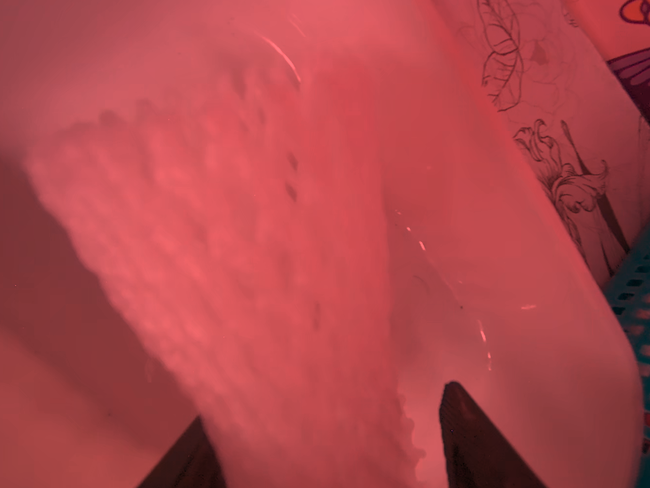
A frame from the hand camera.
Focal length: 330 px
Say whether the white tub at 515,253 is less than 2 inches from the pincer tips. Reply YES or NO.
NO.
